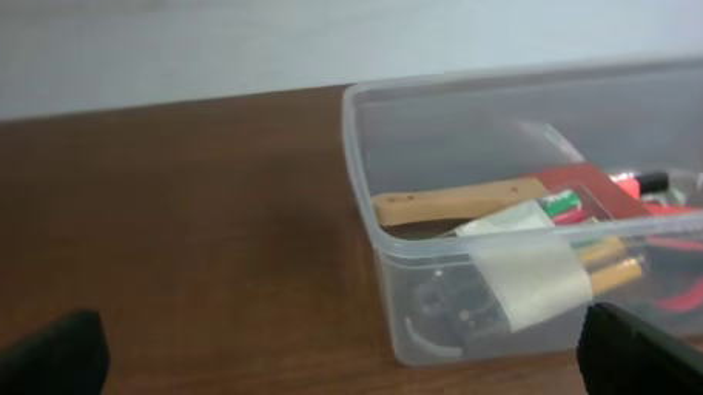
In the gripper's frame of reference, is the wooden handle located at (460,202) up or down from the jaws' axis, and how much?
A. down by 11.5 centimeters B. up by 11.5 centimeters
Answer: A. down by 11.5 centimeters
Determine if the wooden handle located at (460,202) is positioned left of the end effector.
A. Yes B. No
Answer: B. No
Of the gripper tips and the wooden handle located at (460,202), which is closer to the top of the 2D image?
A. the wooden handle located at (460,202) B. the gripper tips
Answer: A. the wooden handle located at (460,202)
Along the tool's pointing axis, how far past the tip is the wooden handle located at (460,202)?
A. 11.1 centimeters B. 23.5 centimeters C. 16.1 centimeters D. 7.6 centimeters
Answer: B. 23.5 centimeters
